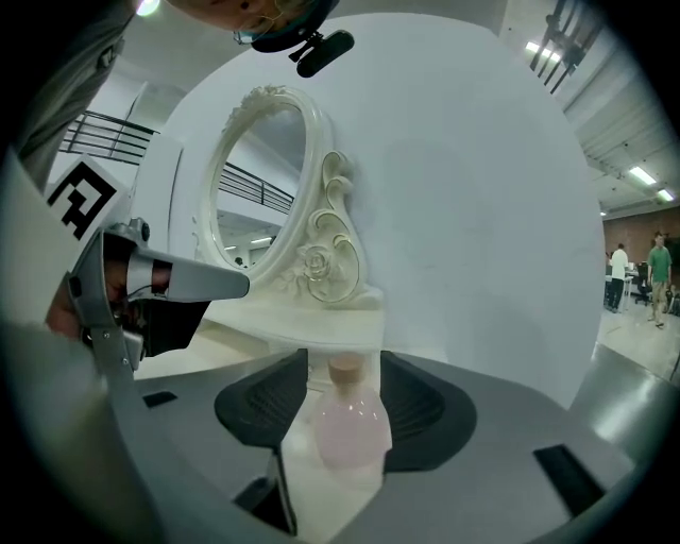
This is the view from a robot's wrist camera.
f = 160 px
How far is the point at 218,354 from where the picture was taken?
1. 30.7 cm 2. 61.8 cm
1.
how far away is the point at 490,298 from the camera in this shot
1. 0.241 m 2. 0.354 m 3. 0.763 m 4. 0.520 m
1.
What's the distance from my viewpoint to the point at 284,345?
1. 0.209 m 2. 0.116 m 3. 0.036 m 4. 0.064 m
1.
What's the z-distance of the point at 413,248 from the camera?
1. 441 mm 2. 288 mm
2.
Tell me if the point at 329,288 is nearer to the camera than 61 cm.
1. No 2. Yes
2.
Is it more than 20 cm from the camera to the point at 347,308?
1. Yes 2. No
1.
